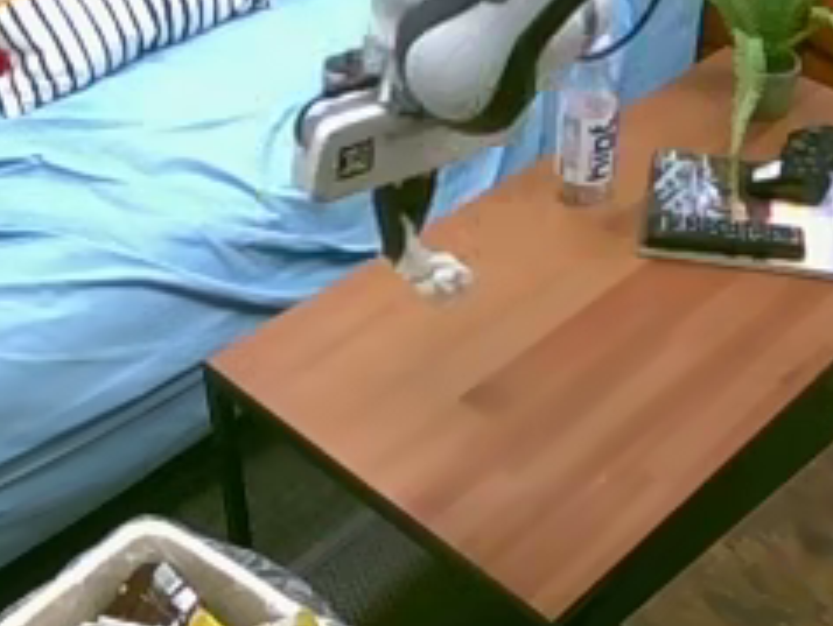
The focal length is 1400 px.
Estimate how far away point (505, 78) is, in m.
0.892
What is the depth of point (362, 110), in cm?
104.6
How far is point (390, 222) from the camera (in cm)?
116.4
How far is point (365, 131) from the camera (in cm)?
105.4
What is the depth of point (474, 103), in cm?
90.5
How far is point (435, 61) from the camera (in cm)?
90.1
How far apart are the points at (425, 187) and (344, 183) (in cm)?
9.3
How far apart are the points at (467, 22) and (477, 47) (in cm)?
1.7
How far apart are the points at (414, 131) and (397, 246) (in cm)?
12.6
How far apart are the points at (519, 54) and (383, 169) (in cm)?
24.1
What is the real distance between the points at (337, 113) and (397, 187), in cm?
10.7
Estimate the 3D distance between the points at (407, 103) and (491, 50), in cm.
17.7
